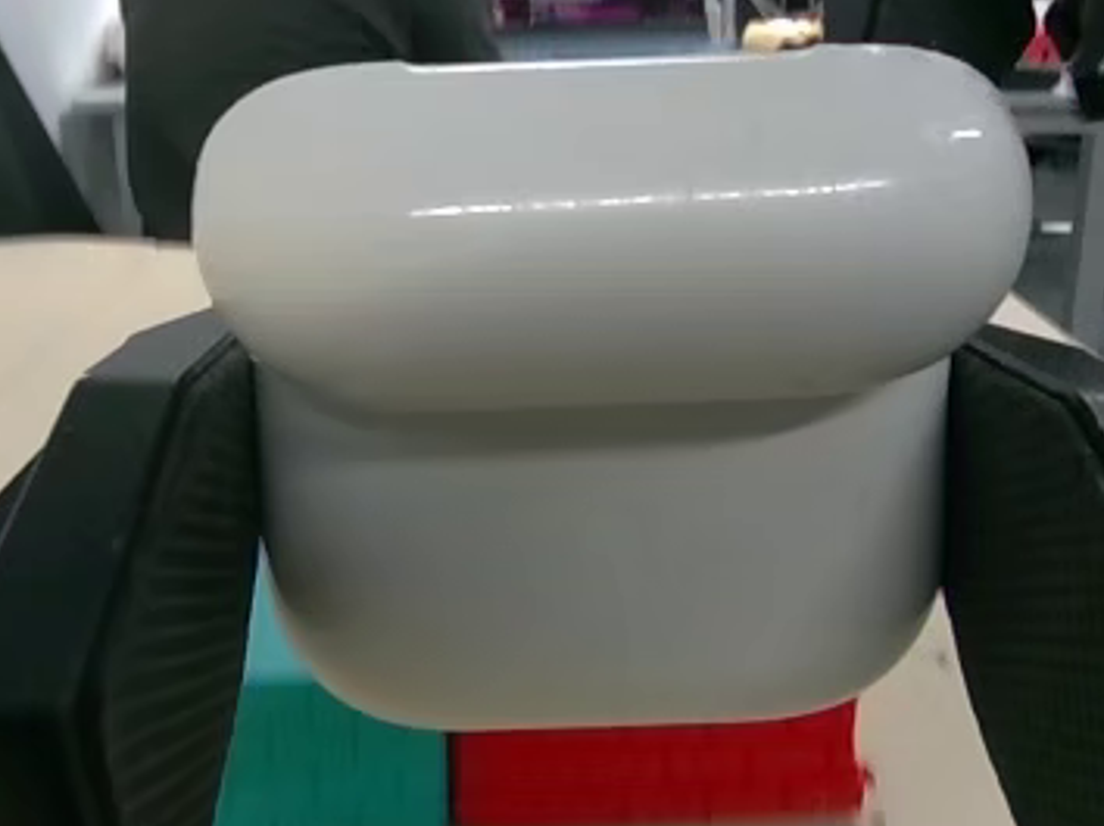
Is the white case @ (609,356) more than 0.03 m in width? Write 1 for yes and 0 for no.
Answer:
1
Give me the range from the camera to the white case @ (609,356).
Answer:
I'd estimate 7.7 cm.
